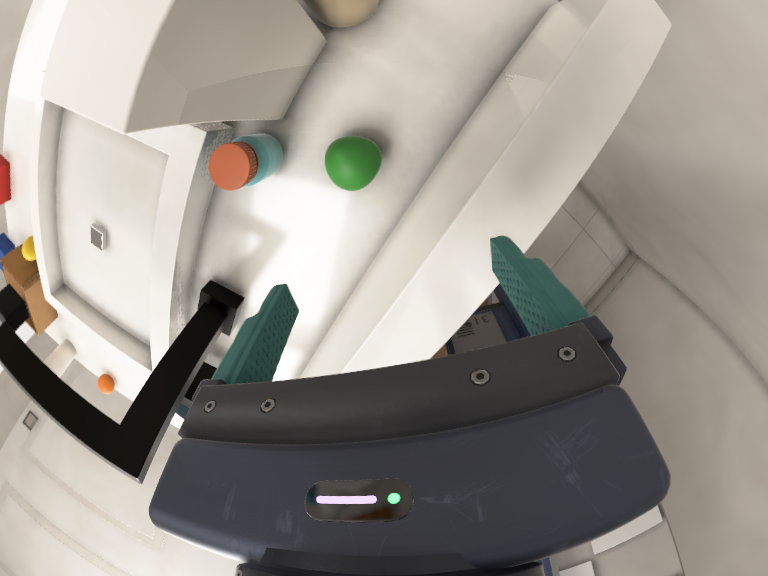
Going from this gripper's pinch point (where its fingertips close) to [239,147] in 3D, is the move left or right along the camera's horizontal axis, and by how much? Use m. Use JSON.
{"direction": "left", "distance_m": 0.125}

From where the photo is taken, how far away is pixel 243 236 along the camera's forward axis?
13.09 inches

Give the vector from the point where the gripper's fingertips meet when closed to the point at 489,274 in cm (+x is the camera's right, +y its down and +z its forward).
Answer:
(7.4, -0.4, 4.8)

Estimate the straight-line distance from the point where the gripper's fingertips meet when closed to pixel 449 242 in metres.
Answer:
0.060

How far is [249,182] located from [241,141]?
0.040 m

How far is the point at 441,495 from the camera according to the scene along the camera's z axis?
1.47 inches

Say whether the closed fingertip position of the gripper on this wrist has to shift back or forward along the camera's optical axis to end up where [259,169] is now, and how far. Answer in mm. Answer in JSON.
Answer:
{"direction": "forward", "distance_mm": 86}

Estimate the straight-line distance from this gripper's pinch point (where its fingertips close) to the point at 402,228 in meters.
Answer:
0.152

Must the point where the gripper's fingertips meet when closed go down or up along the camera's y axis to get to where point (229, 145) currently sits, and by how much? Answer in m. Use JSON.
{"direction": "up", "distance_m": 0.116}

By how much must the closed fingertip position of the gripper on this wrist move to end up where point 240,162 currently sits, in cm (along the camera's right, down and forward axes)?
(-12.5, -10.1, 5.9)

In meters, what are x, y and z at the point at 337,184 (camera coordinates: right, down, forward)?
(-0.045, -0.101, 0.267)

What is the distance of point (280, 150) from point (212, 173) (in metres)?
0.083

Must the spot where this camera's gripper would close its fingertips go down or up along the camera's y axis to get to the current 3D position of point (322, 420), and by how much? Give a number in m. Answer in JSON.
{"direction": "down", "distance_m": 0.035}

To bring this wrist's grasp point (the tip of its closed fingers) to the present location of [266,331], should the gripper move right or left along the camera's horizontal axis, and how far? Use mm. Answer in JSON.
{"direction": "left", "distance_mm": 55}

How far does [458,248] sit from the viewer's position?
190 mm

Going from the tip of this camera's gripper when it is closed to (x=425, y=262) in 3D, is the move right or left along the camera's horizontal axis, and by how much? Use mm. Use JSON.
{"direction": "right", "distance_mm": 26}

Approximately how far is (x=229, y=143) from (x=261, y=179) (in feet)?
0.180

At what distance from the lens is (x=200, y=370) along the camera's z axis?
1.303 ft

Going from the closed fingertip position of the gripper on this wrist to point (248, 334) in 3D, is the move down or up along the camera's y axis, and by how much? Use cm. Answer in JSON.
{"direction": "down", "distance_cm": 2.7}

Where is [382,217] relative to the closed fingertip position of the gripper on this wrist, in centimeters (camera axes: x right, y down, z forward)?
(-0.4, -7.4, 17.0)
